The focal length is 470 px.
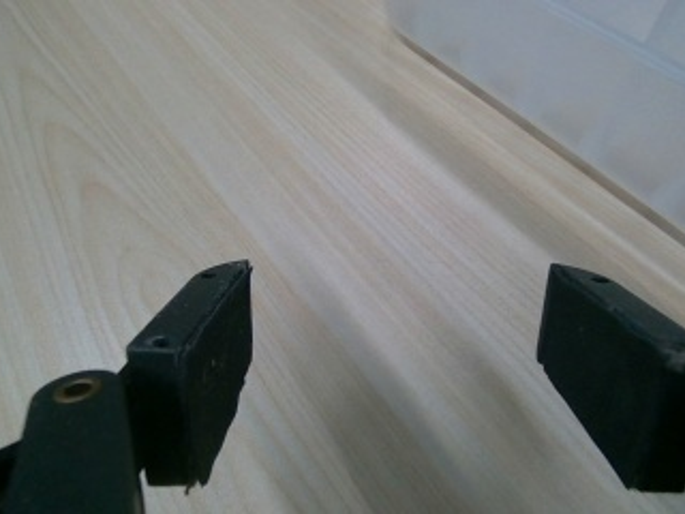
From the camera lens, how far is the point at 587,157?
139 mm

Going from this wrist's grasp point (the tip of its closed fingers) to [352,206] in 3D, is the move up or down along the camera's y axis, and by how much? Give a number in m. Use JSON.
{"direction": "up", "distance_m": 0.023}

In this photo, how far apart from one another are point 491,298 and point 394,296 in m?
0.028

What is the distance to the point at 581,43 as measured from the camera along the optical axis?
11.2 centimetres

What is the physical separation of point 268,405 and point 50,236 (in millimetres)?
103

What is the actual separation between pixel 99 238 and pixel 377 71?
0.119 metres

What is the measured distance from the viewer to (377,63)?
0.183 m

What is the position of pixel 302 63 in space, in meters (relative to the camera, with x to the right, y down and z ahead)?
(-0.016, -0.079, 0.188)

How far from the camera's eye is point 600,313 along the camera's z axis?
0.252 ft

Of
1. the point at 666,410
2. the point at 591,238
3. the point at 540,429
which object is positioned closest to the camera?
the point at 666,410

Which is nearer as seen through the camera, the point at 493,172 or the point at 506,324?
the point at 506,324

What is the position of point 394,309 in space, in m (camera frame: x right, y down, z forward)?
(0.015, 0.015, 0.136)

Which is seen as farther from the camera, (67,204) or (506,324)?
(67,204)

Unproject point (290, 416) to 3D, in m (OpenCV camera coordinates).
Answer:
(-0.014, 0.043, 0.126)

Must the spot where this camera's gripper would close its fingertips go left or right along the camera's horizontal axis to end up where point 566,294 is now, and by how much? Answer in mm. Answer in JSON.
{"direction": "right", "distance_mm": 32}

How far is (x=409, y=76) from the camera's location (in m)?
0.178

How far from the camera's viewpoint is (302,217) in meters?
0.154

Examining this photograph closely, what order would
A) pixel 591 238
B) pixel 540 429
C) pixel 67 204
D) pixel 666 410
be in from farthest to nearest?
pixel 67 204 > pixel 591 238 > pixel 540 429 > pixel 666 410

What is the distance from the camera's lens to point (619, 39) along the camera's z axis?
10.4 centimetres

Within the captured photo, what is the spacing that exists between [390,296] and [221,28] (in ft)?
0.486

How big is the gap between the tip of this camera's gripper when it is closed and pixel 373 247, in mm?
35

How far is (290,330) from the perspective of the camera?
0.449 feet

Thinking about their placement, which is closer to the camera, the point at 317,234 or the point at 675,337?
the point at 675,337

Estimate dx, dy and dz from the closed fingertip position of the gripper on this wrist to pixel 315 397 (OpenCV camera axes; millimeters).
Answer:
(-18, 32, 15)

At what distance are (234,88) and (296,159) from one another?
48 mm

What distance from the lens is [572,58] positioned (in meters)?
0.117

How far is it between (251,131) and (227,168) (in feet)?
0.058
